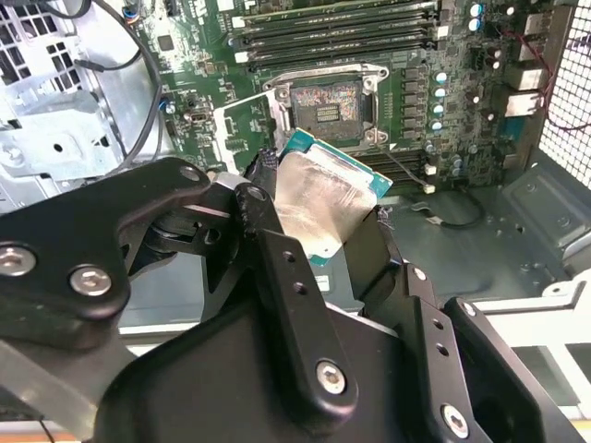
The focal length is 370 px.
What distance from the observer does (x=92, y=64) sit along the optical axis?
0.30 m

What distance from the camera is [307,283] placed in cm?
8.2

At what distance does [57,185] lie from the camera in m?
0.27

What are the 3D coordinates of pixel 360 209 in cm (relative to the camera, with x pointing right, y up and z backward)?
(2.7, 0.4, -14.8)

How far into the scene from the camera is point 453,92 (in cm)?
30.1

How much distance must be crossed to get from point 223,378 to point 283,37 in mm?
274

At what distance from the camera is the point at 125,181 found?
0.09 metres

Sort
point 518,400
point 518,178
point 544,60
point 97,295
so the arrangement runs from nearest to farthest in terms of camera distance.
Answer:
1. point 97,295
2. point 518,400
3. point 544,60
4. point 518,178

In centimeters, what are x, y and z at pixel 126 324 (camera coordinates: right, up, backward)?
(-11.9, -7.5, -25.9)

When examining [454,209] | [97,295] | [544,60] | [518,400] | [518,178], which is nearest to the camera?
[97,295]

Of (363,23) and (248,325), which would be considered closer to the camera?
(248,325)

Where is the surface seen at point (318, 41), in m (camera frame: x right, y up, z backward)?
(0.019, 0.137, -0.280)

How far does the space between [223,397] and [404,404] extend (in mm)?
38

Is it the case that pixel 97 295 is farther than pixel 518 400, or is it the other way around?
pixel 518 400

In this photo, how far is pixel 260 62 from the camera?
11.36 inches

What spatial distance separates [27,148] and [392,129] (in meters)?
0.28

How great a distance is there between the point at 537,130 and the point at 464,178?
0.08 metres

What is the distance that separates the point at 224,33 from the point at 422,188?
21.6 cm

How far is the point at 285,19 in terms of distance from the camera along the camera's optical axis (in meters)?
0.27

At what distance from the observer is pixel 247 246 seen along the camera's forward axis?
93 mm

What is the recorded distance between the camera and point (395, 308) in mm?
105

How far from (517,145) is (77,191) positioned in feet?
1.12

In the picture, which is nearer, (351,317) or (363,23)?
(351,317)
